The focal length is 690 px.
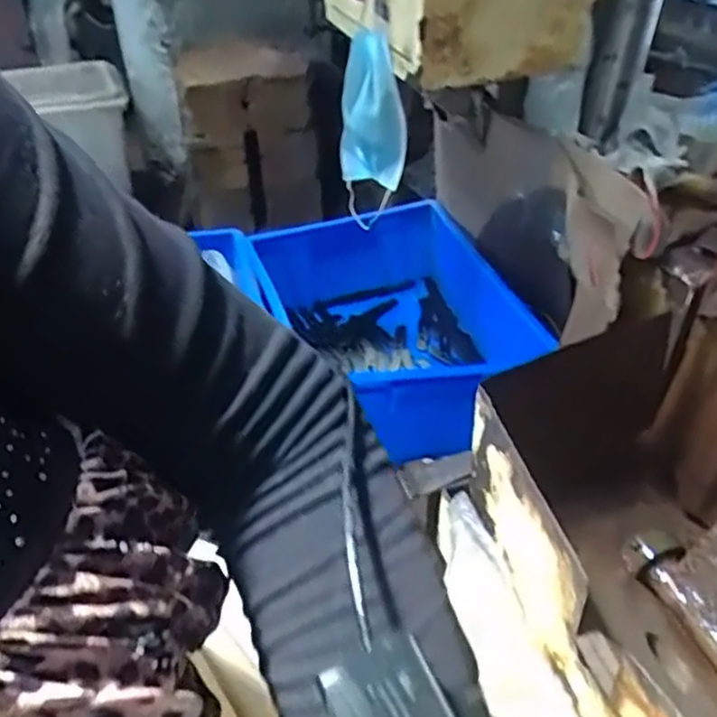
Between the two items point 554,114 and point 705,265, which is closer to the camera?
point 705,265

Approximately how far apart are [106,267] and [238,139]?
2.214m

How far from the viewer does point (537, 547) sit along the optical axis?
0.568 meters

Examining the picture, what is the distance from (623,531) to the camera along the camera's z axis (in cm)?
72.7

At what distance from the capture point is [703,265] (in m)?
0.687

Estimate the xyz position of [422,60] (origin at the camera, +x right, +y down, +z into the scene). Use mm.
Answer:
(63, -294, 687)

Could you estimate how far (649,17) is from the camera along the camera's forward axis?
2.625 feet

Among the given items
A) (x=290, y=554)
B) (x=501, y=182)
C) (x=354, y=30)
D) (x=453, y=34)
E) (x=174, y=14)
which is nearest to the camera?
(x=290, y=554)

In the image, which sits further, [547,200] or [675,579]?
[547,200]

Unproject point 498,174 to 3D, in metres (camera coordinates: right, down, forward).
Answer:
(0.177, -0.231, 0.874)

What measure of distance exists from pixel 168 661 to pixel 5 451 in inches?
3.21

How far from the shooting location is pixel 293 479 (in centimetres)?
26.0

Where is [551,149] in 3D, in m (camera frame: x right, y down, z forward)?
(0.214, -0.232, 0.770)

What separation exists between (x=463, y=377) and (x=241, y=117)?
72.25 inches

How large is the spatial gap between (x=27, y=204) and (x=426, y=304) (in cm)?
87.9

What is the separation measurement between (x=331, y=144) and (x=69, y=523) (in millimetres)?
2046

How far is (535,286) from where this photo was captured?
87.1 centimetres

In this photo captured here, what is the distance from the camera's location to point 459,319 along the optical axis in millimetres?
1008

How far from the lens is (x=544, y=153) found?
2.560ft

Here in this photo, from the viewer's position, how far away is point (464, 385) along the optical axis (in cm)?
74.3

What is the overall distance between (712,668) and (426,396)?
365 millimetres

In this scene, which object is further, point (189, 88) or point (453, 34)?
point (189, 88)

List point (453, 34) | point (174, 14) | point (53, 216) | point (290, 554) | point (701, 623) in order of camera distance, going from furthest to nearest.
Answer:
point (174, 14)
point (453, 34)
point (701, 623)
point (290, 554)
point (53, 216)
